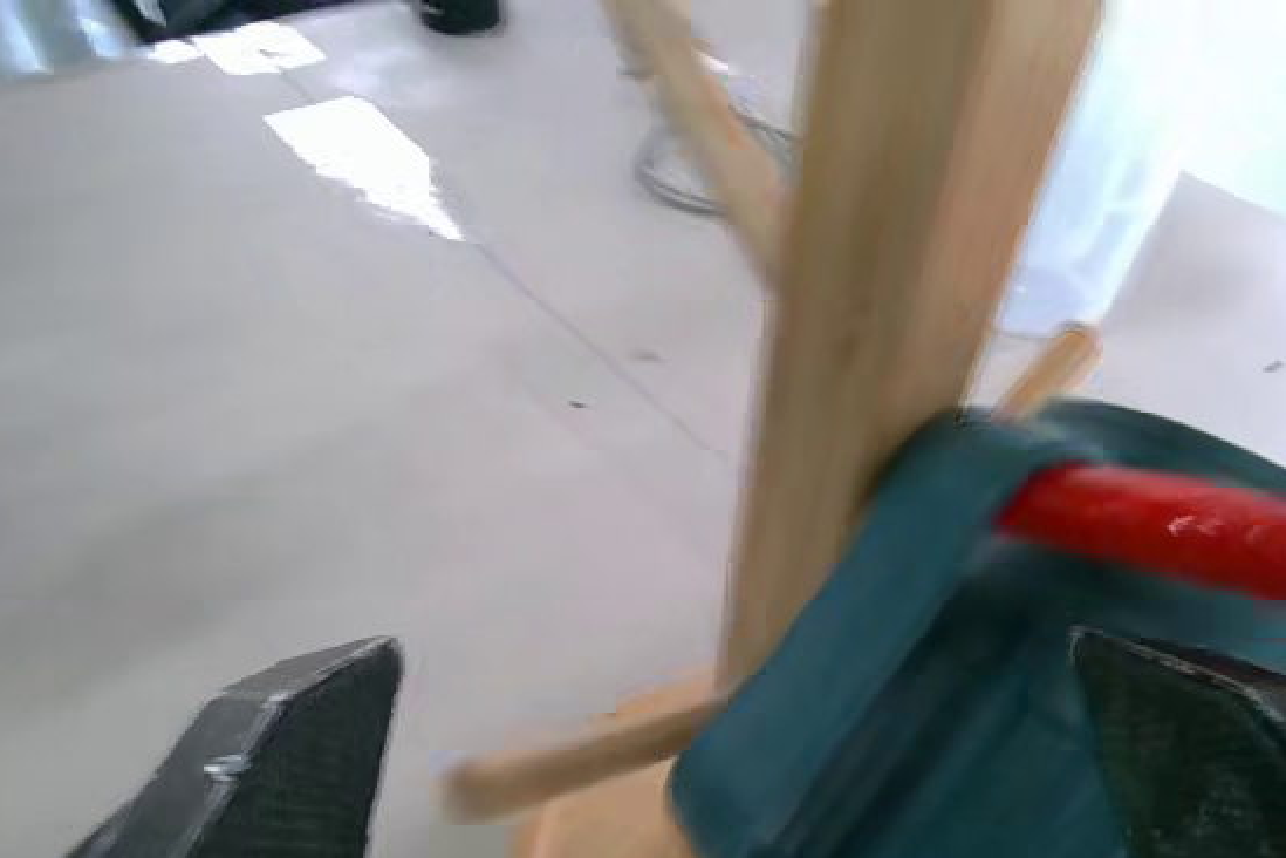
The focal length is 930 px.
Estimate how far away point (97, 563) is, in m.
0.32
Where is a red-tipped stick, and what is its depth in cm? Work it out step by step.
Location: (1193, 526)
Endpoints: (1195, 581), (1214, 487)
Size in pixels = √((1214 − 1195)² + (581 − 487)²) = 96 px
True size ≈ 1.0 cm
Distance from the camera = focal length × true size / size in pixels = 930 × 1.0 / 96 = 9.7 cm
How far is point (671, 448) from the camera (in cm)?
36.6
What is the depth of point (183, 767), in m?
0.07
